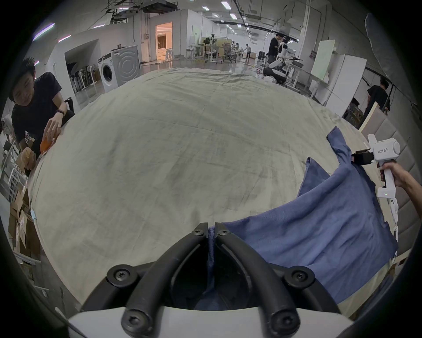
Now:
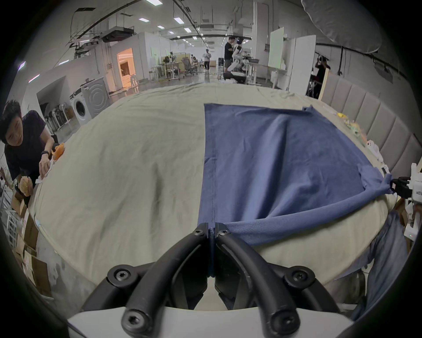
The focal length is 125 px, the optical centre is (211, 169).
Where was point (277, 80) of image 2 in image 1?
[317, 90]
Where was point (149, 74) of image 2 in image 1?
[186, 51]
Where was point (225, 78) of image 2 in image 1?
[264, 74]
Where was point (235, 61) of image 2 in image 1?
[278, 59]
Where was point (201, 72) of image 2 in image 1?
[239, 61]
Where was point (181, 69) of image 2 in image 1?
[220, 54]
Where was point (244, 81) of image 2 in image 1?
[283, 83]
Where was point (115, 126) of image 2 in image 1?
[136, 109]
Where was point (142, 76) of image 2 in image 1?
[178, 52]
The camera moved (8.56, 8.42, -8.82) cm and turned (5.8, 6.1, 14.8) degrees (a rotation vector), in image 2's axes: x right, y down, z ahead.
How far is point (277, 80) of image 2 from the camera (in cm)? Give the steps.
Same point in image 1: (317, 90)
Lens distortion: too large to triangulate
Depth ≈ 309.5 cm
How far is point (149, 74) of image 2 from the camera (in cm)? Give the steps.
Same point in image 1: (186, 51)
Lens distortion: too large to triangulate
Depth ≈ 452.4 cm
